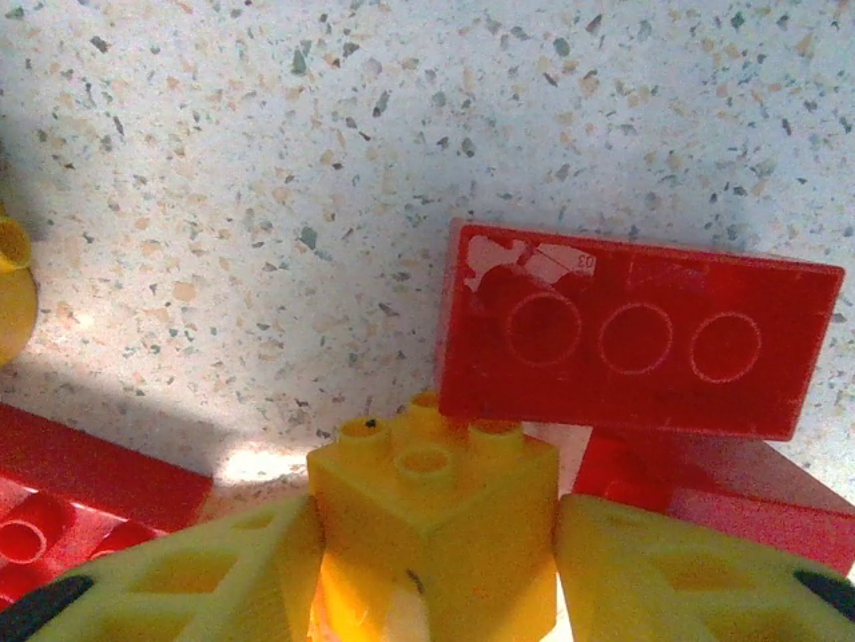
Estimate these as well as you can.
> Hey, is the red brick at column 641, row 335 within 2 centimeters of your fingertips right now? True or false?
False.
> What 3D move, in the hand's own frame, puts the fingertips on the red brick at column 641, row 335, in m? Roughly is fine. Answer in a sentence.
Using the gripper's own axes, the move from the fingertips to the red brick at column 641, row 335 is 0.03 meters to the right, 0.03 meters up and 0.01 meters forward.
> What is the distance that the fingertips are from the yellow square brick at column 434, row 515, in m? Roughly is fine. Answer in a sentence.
Right now, the yellow square brick at column 434, row 515 is 0.02 meters from the gripper tips.
